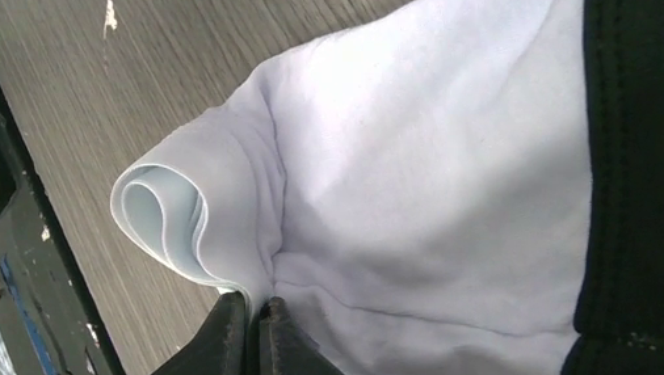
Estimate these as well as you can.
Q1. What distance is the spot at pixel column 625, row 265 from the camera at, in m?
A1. Approx. 0.084 m

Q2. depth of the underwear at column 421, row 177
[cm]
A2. Approx. 12.3 cm

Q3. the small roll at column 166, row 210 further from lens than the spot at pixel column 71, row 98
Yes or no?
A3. No

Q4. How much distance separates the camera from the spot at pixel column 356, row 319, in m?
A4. Approx. 0.134 m

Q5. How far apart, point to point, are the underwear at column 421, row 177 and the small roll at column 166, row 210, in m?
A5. Approx. 0.057 m

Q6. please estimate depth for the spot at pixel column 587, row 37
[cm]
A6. Approx. 8.8 cm

